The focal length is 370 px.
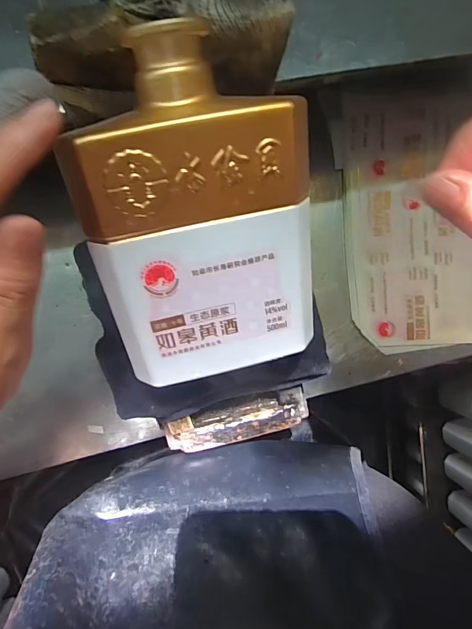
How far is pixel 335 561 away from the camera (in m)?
0.202

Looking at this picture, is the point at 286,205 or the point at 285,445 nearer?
the point at 286,205

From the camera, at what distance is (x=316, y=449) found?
0.295 meters

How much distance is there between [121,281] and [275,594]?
17.7cm

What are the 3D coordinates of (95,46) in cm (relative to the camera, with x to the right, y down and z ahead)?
(-6.0, -11.5, 15.8)

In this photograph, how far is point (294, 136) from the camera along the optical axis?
0.164 metres

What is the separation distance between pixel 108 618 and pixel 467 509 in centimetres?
70.4

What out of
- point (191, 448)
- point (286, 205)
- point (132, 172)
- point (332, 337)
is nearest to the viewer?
point (132, 172)

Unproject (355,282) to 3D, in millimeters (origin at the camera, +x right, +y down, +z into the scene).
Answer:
(118, -32, 369)

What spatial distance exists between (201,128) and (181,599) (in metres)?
0.226

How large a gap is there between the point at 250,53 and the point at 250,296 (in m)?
0.118

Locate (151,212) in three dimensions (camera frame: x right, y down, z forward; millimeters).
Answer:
(-38, -46, 166)

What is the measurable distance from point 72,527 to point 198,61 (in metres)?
0.249

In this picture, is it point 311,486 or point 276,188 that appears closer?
point 276,188

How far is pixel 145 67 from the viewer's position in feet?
0.506

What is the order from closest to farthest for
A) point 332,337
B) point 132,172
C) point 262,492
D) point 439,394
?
point 132,172 < point 262,492 < point 332,337 < point 439,394

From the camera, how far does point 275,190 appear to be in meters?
0.172

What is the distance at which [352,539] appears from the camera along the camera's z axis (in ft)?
0.691

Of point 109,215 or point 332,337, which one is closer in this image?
point 109,215

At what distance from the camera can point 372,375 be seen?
372 millimetres

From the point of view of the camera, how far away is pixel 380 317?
37.1 cm

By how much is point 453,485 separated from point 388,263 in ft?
1.847

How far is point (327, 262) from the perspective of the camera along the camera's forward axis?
1.229 ft
